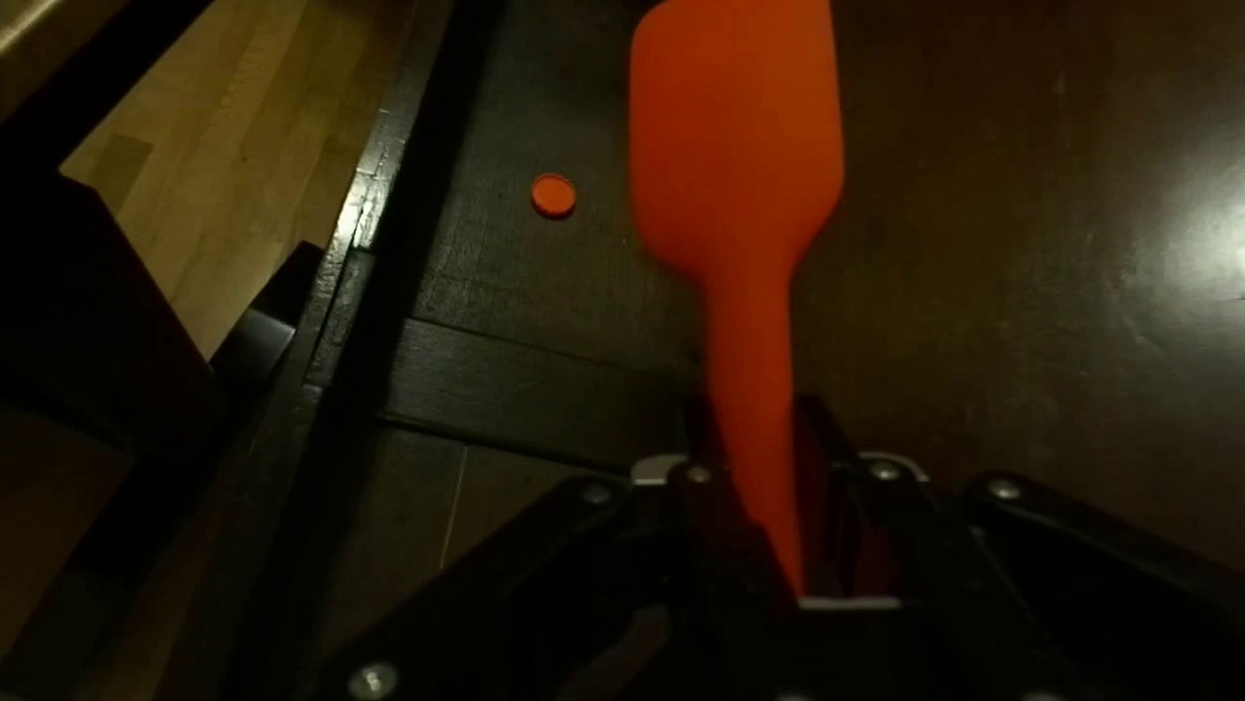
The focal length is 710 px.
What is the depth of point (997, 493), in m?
0.119
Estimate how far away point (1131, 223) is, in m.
0.292
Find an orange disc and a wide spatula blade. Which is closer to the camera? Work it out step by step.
Orange disc: pixel (552, 197), depth ≈ 50.5 cm
Wide spatula blade: pixel (735, 127), depth ≈ 17.7 cm
Comparison: 17.7 < 50.5
Closer to the camera: wide spatula blade
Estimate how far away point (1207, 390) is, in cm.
25.4
